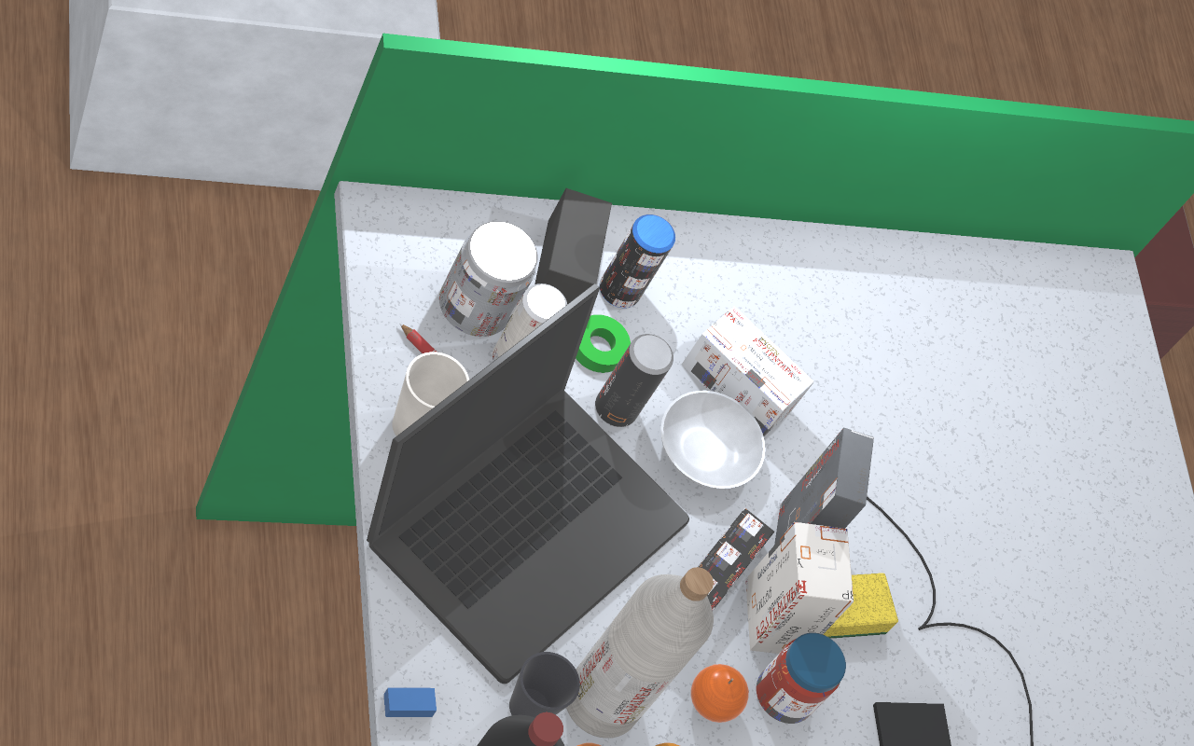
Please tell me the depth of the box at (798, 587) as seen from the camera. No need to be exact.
Estimated at 9 ft.
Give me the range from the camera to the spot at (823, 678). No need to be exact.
The spot at (823, 678) sits about 9 ft away.
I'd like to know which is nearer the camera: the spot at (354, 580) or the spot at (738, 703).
It looks like the spot at (738, 703) is nearer.
